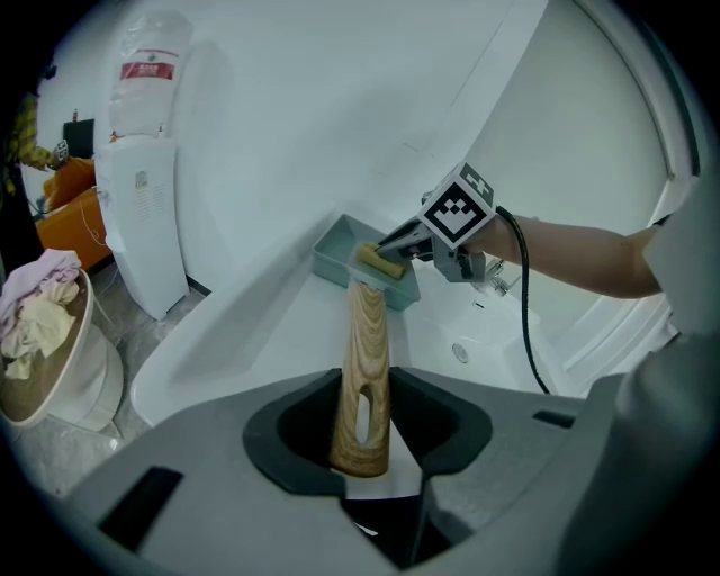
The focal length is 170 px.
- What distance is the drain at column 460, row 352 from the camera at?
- It's about 457 mm away.
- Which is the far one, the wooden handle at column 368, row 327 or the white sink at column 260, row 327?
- The white sink is deeper.
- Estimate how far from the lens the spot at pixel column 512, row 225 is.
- 163 mm, roughly.
